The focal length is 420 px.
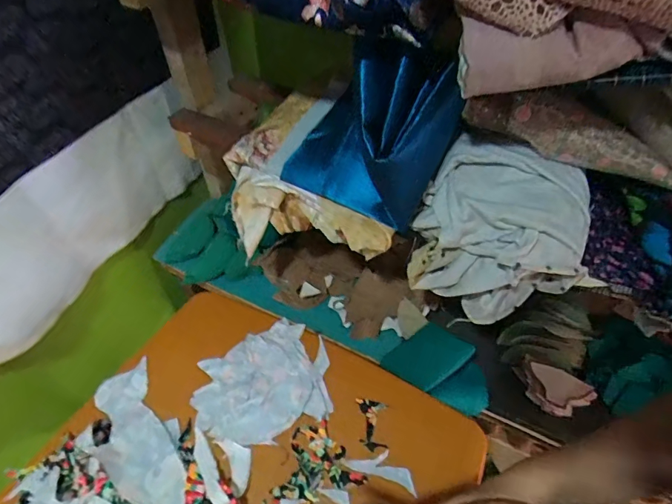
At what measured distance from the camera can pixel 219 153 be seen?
75.3 cm

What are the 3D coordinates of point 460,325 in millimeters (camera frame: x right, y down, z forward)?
(211, 124, 703)

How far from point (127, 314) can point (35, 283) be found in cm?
24.8

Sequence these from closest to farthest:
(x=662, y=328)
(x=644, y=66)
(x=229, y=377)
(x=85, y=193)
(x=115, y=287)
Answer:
(x=644, y=66), (x=662, y=328), (x=229, y=377), (x=85, y=193), (x=115, y=287)

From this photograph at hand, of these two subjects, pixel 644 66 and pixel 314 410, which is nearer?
pixel 644 66

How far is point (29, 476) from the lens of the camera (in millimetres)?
484

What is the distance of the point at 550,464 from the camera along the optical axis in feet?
1.048

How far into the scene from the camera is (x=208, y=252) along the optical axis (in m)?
0.833

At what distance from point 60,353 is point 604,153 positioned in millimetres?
931

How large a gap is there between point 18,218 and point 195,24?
40.5 centimetres

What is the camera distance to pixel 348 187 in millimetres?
521

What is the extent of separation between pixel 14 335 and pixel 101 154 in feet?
1.050

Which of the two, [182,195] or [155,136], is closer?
[155,136]

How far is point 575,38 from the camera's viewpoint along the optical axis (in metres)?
0.335

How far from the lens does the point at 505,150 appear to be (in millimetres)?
474

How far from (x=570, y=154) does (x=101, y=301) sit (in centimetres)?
83.5

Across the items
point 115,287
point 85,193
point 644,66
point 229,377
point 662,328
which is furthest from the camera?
point 115,287

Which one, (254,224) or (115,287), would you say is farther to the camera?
(115,287)

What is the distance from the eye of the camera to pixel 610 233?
47.8 cm

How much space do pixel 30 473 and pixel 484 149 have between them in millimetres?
645

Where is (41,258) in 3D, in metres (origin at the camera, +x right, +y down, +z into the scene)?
(-0.470, 0.010, 0.668)

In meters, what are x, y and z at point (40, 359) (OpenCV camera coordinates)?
(-0.545, 0.199, 0.770)

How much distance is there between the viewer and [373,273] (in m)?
0.769
